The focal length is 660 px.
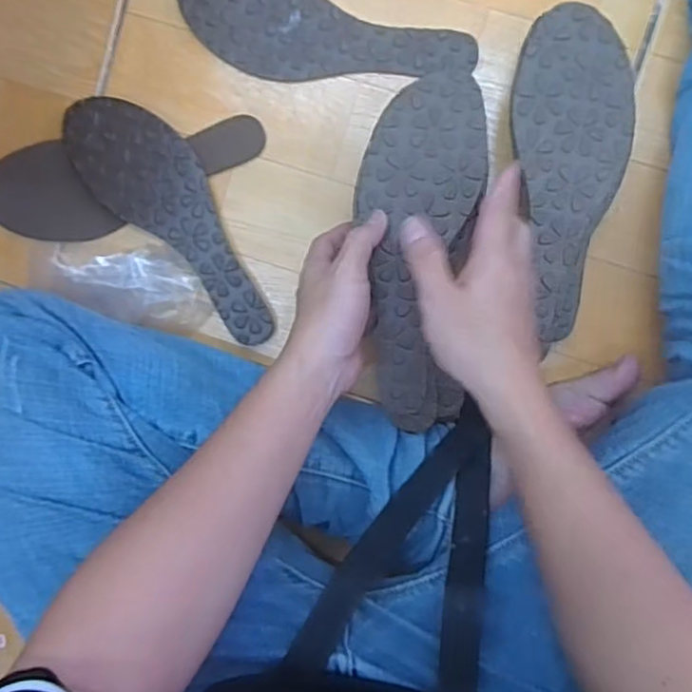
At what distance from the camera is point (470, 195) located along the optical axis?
462 millimetres

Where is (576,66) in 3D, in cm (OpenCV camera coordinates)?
(16.0, -19.5, 46.1)

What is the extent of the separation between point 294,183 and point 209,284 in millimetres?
106

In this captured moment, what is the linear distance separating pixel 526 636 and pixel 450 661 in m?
0.051

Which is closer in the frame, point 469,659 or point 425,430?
point 469,659

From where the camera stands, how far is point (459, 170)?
0.462m

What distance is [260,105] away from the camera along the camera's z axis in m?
0.531

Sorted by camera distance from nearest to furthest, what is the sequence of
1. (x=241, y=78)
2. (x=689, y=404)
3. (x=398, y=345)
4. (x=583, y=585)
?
(x=583, y=585) → (x=689, y=404) → (x=398, y=345) → (x=241, y=78)

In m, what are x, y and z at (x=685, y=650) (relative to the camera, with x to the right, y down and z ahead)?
(0.171, 0.154, 0.334)

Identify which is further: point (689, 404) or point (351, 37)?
point (351, 37)

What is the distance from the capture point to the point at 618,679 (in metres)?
0.346

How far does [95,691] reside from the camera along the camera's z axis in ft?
1.036

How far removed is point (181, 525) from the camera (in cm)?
35.4

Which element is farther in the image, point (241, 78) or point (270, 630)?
point (241, 78)

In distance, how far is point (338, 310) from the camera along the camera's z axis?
1.375ft

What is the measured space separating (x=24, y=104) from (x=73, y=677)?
1.420ft

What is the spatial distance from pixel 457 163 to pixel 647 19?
19.6cm

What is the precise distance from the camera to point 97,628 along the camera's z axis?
0.325 m

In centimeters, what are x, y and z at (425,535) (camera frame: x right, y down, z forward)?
(5.8, 13.8, 48.1)

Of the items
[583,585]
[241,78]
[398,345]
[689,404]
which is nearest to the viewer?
[583,585]

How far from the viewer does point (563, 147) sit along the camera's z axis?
0.467 metres

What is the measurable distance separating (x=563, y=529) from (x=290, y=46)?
407 mm

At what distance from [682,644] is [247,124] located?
0.458 meters
